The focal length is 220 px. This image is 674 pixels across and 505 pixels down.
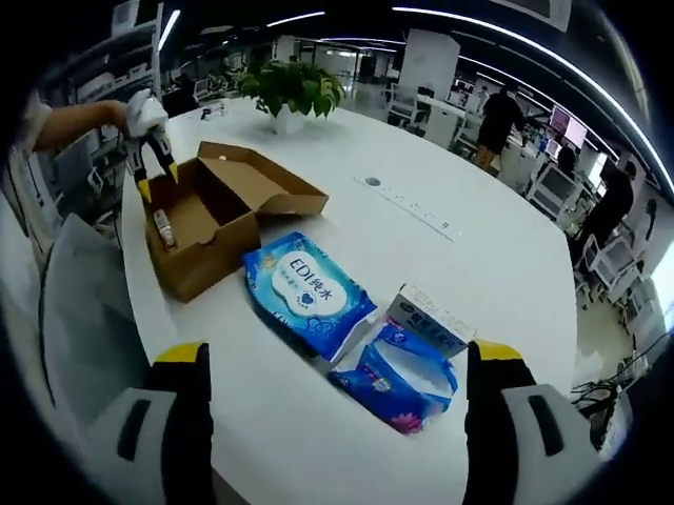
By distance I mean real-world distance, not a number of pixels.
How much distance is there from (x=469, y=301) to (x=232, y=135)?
944 millimetres

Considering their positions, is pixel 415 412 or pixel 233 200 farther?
pixel 233 200

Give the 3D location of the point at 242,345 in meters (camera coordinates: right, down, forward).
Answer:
(-0.124, 0.127, 0.251)

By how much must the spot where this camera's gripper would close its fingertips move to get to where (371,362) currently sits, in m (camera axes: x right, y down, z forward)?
(0.024, 0.067, 0.086)

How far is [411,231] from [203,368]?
0.423 meters

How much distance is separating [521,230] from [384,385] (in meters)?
0.637

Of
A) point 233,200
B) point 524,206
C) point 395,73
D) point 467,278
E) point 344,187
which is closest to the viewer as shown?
point 233,200

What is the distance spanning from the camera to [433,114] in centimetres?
242.2

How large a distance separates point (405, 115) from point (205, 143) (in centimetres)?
320.3

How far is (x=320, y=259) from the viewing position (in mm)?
315

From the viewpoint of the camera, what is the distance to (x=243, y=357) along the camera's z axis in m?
0.240

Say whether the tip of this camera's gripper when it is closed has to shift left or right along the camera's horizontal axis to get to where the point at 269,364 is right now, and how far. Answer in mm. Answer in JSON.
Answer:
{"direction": "left", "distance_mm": 97}

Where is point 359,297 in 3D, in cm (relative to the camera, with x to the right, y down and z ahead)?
(2.8, 6.3, 28.1)

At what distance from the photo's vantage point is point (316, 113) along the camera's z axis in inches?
27.76

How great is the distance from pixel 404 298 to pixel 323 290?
10.3 centimetres

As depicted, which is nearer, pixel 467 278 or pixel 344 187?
pixel 467 278

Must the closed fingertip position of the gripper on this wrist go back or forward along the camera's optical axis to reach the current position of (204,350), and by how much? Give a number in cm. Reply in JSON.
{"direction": "back", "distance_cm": 3.8}

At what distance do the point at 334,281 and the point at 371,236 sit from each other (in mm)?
152

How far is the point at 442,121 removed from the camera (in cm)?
238.6

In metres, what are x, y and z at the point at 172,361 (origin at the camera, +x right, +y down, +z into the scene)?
(-0.076, 0.052, 0.071)

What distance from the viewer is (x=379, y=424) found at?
19.8 centimetres

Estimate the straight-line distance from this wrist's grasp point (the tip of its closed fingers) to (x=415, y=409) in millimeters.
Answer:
145

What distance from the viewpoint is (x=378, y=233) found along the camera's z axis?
0.420 metres

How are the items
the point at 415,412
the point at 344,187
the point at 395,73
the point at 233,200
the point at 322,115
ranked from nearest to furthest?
1. the point at 415,412
2. the point at 233,200
3. the point at 344,187
4. the point at 322,115
5. the point at 395,73

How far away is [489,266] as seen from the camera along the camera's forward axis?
0.390m

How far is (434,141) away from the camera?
263.8 cm
